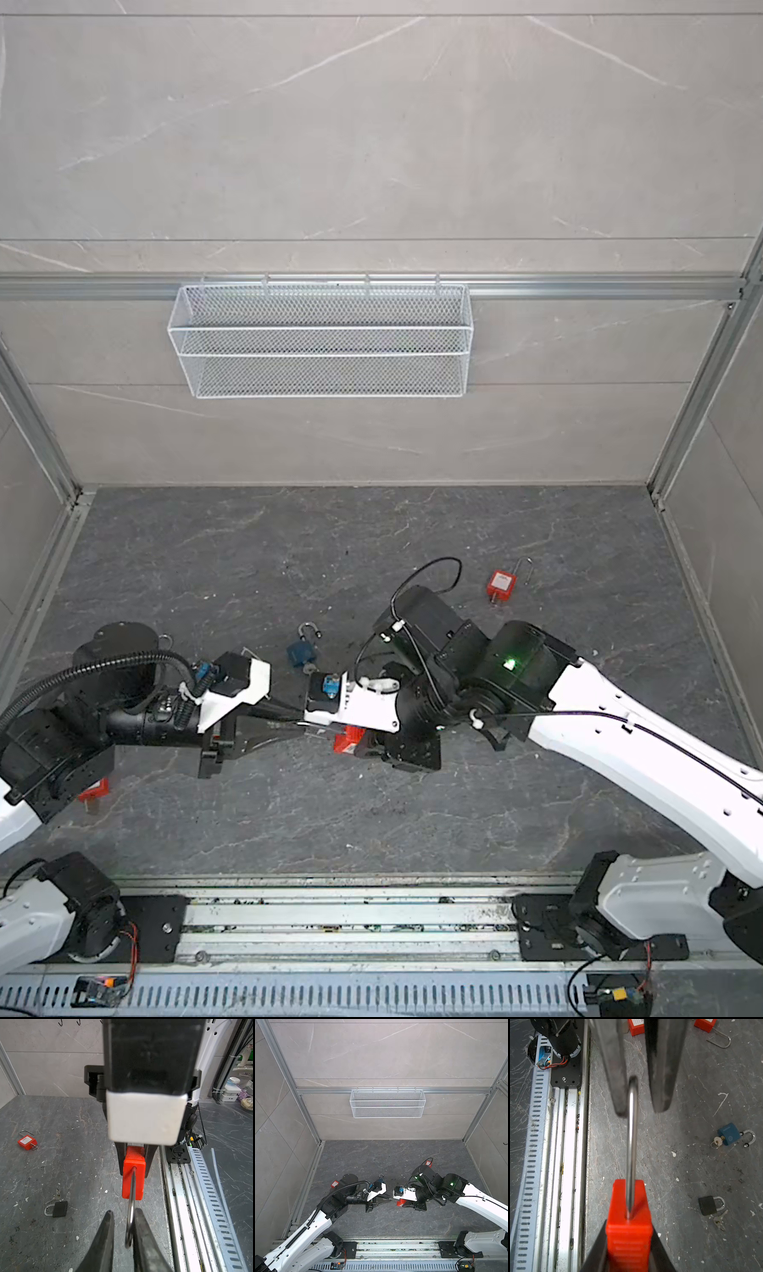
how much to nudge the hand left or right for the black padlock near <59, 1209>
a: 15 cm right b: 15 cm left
b
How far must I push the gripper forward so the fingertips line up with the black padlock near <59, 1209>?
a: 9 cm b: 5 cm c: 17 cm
c
